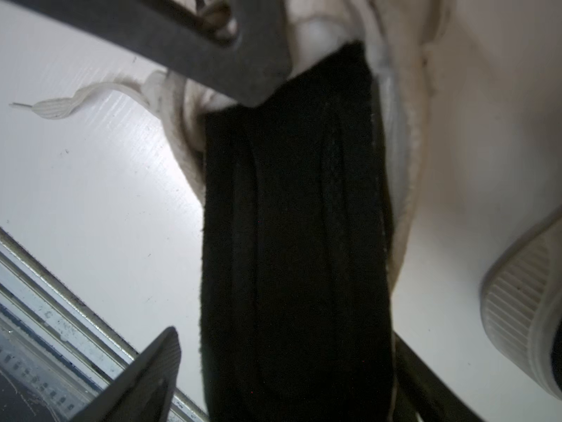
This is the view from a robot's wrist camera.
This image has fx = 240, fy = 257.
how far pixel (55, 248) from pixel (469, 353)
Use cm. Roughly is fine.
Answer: 34
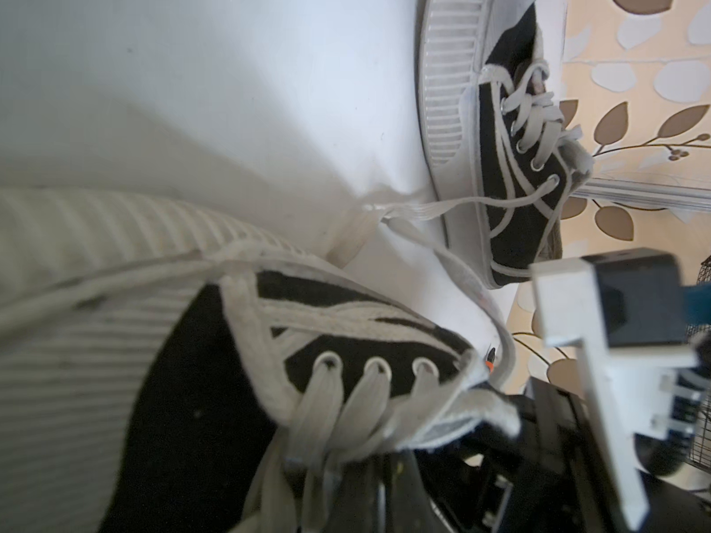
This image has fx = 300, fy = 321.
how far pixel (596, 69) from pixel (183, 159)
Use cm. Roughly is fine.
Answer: 67
